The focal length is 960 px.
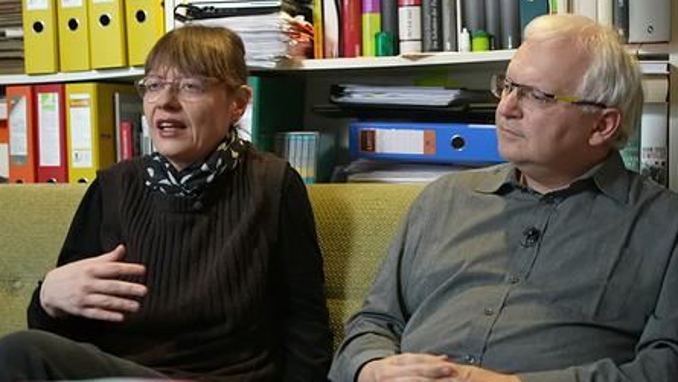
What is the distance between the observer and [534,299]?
1558 millimetres

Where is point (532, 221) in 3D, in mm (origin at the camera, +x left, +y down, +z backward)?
(-325, 51, -1624)

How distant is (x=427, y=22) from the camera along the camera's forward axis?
2.29m

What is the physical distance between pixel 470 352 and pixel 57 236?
1.02 metres

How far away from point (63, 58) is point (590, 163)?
4.87 feet

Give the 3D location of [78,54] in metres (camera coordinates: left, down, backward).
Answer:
(0.68, -0.36, -2.52)

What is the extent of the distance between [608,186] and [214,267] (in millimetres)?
702

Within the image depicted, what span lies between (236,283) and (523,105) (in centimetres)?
59

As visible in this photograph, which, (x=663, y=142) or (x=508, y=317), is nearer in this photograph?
(x=508, y=317)

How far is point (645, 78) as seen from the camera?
2.06 meters

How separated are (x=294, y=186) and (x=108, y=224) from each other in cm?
37

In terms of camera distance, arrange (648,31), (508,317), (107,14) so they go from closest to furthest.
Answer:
(508,317) < (648,31) < (107,14)

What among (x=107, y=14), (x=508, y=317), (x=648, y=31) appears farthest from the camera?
(x=107, y=14)

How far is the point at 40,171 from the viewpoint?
2574mm

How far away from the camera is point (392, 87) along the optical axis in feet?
7.50

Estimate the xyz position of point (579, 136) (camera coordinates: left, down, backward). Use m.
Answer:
(-0.41, -0.09, -1.64)

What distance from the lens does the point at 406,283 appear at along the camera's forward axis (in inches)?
68.2

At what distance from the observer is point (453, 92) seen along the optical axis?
223 centimetres

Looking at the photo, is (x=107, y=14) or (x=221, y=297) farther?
(x=107, y=14)

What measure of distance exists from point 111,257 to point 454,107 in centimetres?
90

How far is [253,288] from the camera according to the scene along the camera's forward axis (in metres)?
1.74

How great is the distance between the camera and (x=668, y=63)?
2056 mm

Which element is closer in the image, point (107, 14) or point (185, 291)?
point (185, 291)
